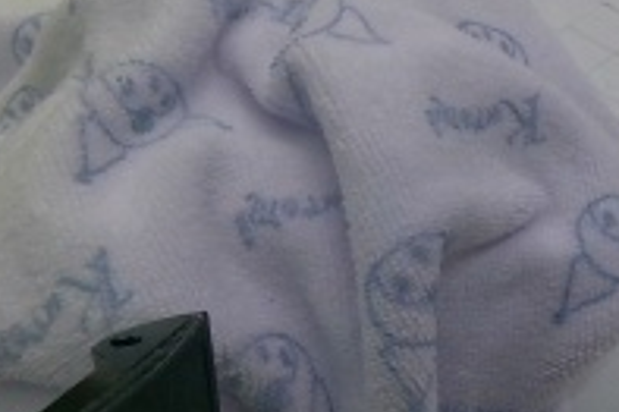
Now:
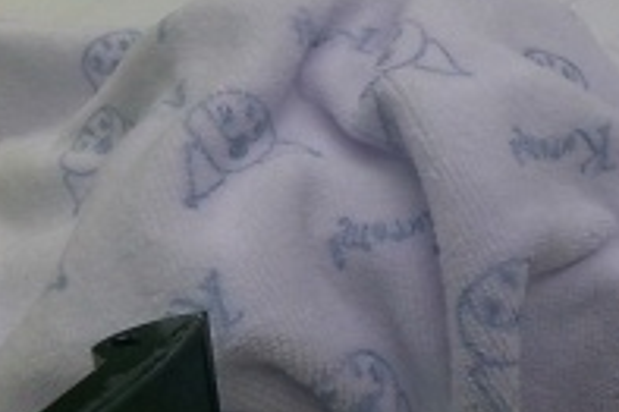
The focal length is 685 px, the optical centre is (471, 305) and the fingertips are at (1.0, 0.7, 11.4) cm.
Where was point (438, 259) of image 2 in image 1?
[348, 235]
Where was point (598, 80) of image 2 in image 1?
[538, 54]
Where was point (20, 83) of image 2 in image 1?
out of view
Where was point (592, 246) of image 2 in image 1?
[518, 222]
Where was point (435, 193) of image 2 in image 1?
[342, 165]
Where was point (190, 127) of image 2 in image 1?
[85, 98]
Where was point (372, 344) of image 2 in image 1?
[284, 327]
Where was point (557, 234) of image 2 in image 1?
[477, 208]
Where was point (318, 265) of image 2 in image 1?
[223, 243]
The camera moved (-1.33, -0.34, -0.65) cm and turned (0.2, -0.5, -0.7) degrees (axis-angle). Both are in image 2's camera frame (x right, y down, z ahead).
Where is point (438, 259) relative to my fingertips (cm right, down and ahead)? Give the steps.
Same point in image 1: (348, 235)
Lens distortion: small
With the camera's turn undone = (348, 235) rotated by (-0.2, 0.5, 0.7) degrees = (355, 236)
Disparity in x = 355 - 438 = -83 px
Pixels from centre = 355 - 471 = -116 px
Depth = (focal length * move right - pixels from centre * move ahead) / disparity = (685 * (-1.33) - (-116) * (-0.65)) / (-83) = (-911.05 - 75.4) / (-83) = -986.45 / (-83) = 11.9 cm
Right of the camera = (x - centre x) * depth / focal length = (438 - 471) * 11.9 / 685 = -0.6 cm
Down from the camera = (y - centre y) * depth / focal length = (259 - 305) * 11.9 / 685 = -0.8 cm
From the fingertips = (right, down, depth) - fingertips = (-0.6, -0.8, 11.9) - (1.0, 0.7, 11.4) = (-1.6, -1.5, 0.5) cm
Between the fingers? maybe
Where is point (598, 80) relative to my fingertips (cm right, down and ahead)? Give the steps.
Same point in image 1: (538, 54)
Lens distortion: small
With the camera's turn undone = (538, 54) rotated by (-0.2, 0.5, 0.7) degrees = (547, 57)
Disparity in x = 547 - 598 = -51 px
Pixels from centre = 547 - 471 = 76 px
Depth = (focal length * move right - pixels from centre * move ahead) / disparity = (685 * (-1.33) - 76 * (-0.65)) / (-51) = (-911.05 - (-49.4)) / (-51) = -861.65 / (-51) = 16.9 cm
Right of the camera = (x - centre x) * depth / focal length = (598 - 471) * 16.9 / 685 = 3.1 cm
Down from the camera = (y - centre y) * depth / focal length = (80 - 305) * 16.9 / 685 = -5.6 cm
From the fingertips = (right, down, depth) - fingertips = (3.1, -5.6, 16.9) - (1.0, 0.7, 11.4) = (2.1, -6.3, 5.5) cm
Between the fingers? no
